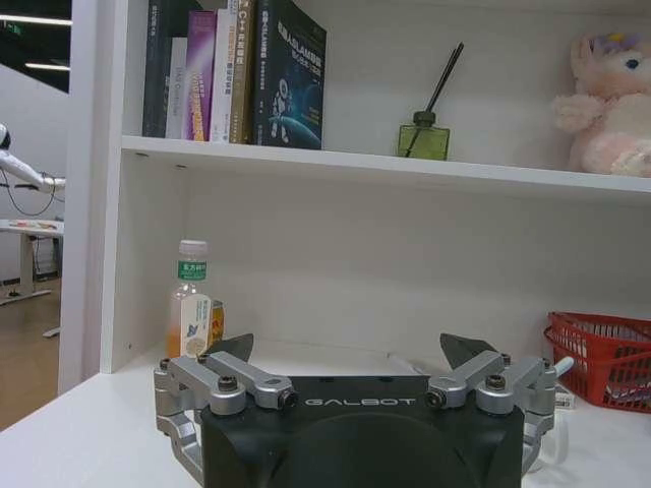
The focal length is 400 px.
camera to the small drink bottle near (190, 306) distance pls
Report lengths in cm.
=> ~57.0 centimetres.
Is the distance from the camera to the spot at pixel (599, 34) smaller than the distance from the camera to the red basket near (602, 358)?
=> Nope.
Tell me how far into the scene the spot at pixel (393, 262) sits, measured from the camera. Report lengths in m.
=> ~0.769 metres.
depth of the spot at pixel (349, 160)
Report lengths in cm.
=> ~47.4 centimetres.
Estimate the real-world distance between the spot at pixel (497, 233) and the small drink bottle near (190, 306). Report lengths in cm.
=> ~55.7 centimetres.
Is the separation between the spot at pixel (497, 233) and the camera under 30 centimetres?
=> Nope.
